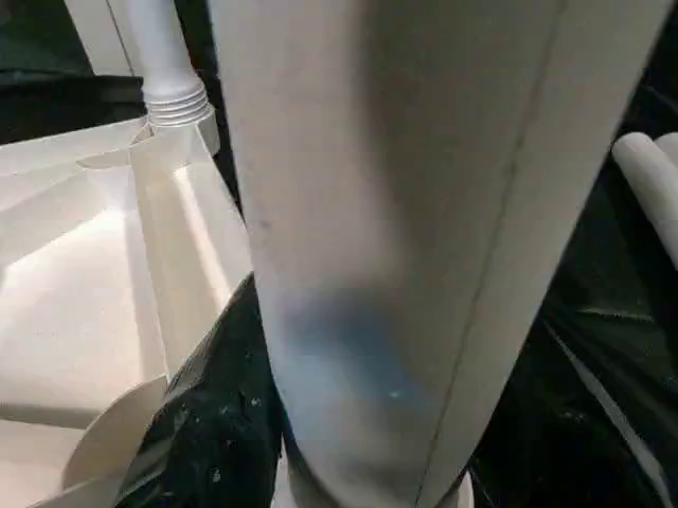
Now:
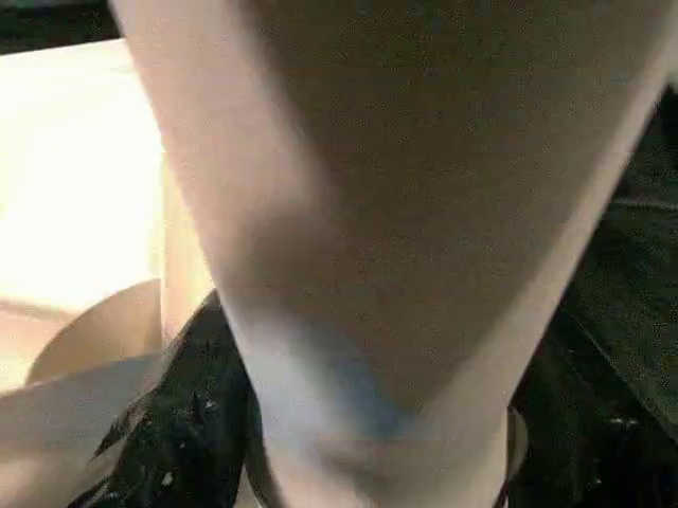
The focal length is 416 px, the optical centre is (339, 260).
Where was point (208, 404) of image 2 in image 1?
on the gripper
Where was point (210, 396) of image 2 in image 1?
on the gripper
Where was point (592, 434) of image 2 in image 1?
on the gripper
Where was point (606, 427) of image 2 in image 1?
on the gripper
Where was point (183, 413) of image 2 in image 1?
on the gripper
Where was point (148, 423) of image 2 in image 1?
on the gripper
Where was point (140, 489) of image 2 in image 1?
on the gripper
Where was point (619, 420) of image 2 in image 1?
on the gripper
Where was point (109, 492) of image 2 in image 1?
on the gripper
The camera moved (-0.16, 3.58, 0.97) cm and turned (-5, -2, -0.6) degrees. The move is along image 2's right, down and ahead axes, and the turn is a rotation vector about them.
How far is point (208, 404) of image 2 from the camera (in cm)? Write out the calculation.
In image 1: it moves with the camera, so can't triangulate
Estimated depth ~ 6.9 cm
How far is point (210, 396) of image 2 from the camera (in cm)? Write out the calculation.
In image 1: it moves with the camera, so can't triangulate
Estimated depth ~ 6.9 cm
